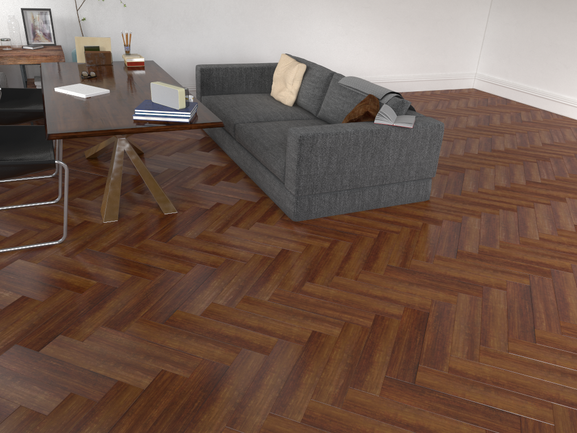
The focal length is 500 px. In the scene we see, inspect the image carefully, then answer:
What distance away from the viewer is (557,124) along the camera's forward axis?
648 centimetres

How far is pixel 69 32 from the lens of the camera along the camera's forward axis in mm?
5583

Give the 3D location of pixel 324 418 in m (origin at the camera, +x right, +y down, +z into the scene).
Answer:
(0.15, 0.78, 2.04)

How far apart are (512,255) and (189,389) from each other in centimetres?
232

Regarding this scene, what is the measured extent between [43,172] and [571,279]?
4.03 m

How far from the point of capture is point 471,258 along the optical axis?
3.27 m

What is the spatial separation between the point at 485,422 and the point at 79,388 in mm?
1705

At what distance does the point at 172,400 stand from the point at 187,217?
5.63 feet

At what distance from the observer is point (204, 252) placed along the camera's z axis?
316 centimetres

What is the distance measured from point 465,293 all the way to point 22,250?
2.68 metres

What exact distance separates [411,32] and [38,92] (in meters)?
5.30

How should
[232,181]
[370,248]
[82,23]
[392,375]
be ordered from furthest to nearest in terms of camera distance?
[82,23] → [232,181] → [370,248] → [392,375]

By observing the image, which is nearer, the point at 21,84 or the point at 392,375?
the point at 392,375

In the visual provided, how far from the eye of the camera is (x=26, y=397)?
206cm

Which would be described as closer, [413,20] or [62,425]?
[62,425]

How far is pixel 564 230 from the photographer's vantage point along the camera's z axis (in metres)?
3.70

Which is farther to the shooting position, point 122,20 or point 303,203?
point 122,20

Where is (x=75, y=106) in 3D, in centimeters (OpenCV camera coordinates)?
(-140, -79, 327)

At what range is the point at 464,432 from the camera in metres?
2.01

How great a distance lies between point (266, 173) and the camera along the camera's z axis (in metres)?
3.96

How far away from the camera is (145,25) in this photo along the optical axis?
19.3 feet

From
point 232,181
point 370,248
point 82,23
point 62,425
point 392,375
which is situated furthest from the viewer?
point 82,23

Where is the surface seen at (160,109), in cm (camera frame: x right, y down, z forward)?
(-79, -73, 308)
